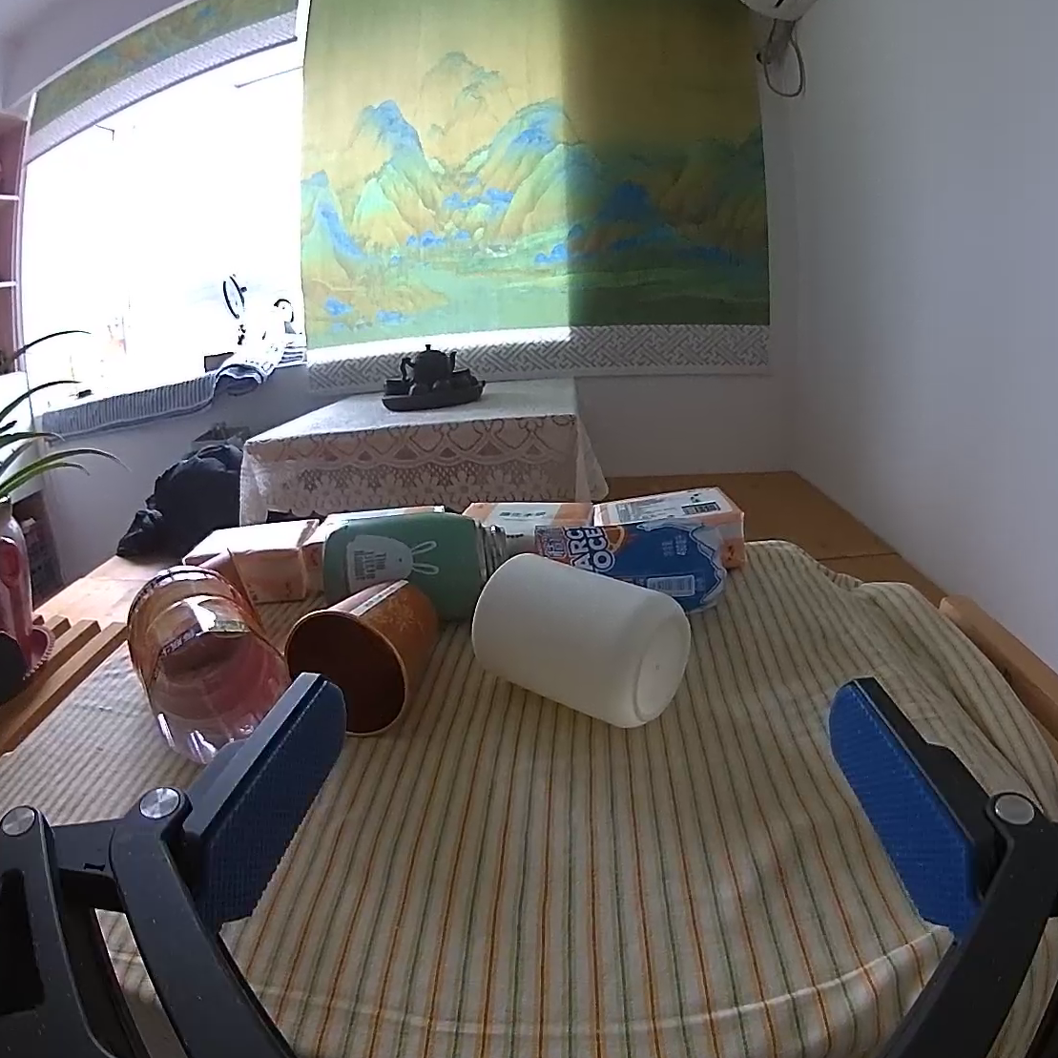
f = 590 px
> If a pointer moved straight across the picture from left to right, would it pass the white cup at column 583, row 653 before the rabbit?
no
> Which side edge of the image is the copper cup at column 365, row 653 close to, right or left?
left
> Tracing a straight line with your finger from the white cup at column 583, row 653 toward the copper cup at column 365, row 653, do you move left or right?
left
